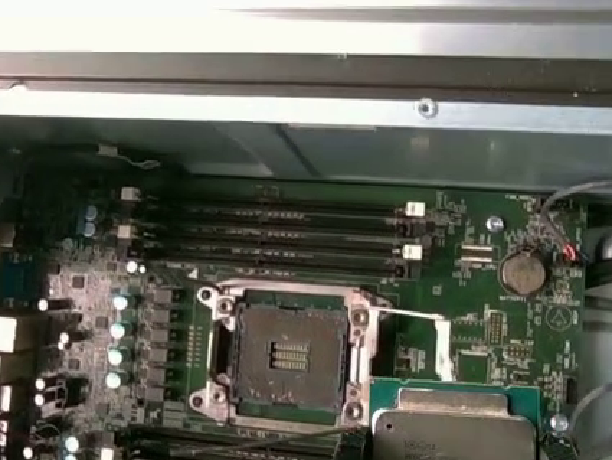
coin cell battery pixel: x=523, y=270
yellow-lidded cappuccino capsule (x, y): not visible
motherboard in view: YES
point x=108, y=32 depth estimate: 13 inches
